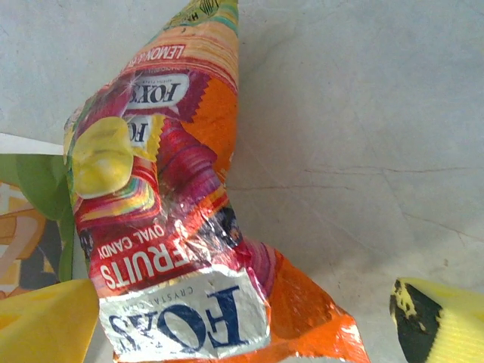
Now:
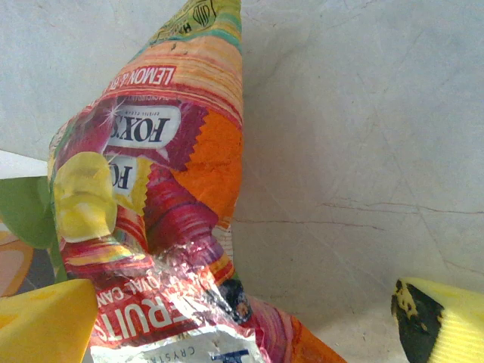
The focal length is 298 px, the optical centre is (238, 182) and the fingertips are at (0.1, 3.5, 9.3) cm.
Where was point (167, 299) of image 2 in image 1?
[170, 245]
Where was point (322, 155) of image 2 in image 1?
[304, 128]
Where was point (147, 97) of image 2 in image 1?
[162, 68]
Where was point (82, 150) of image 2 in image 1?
[102, 117]
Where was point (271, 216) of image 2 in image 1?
[261, 183]
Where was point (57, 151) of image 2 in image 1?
[76, 124]
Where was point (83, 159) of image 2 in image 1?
[103, 123]
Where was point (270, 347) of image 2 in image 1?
[256, 266]
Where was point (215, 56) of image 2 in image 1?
[217, 36]
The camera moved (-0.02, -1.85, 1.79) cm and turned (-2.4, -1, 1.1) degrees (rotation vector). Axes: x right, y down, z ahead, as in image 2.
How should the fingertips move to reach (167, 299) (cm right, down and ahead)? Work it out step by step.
In image 1: (170, 245)
Lens distortion: small
With the camera's turn undone = (170, 245) rotated by (2.4, 1, -1.1) degrees = (177, 233)
Parallax in y = 233 - 299 = -66 px
Pixels from centre = 233 - 182 = 51 px
Depth = (focal length * move down - pixels from centre * move ahead) / parallax = (298 * (-1.85) - 51 * 1.79) / (-66) = (-551.3 - 91.29) / (-66) = -642.59 / (-66) = 9.7 cm
Right of the camera = (x - centre x) * depth / focal length = (167 - 238) * 9.7 / 298 = -2.3 cm
Down from the camera = (y - centre y) * depth / focal length = (299 - 182) * 9.7 / 298 = 3.8 cm
Offset = (right, down, depth) - fingertips = (-2.3, 3.8, 9.7) - (0.1, 3.5, 9.3) = (-2.4, 0.3, 0.4) cm
Between the fingers? maybe
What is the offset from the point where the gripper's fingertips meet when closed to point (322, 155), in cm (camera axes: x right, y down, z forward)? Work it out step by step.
In image 1: (304, 128)
Lens distortion: small
With the camera's turn undone = (304, 128) rotated by (2.4, 1, -1.1) degrees = (309, 113)
Parallax in y = 113 - 155 = -42 px
Pixels from centre = 113 - 182 = -69 px
Depth = (focal length * move down - pixels from centre * move ahead) / parallax = (298 * (-1.85) - (-69) * 1.79) / (-42) = (-551.3 - (-123.51)) / (-42) = -427.79 / (-42) = 10.2 cm
Right of the camera = (x - centre x) * depth / focal length = (322 - 238) * 10.2 / 298 = 2.9 cm
Down from the camera = (y - centre y) * depth / focal length = (155 - 182) * 10.2 / 298 = -0.9 cm
Offset = (right, down, depth) - fingertips = (2.9, -0.9, 10.2) - (0.1, 3.5, 9.3) = (2.8, -4.4, 0.9) cm
Between the fingers? no
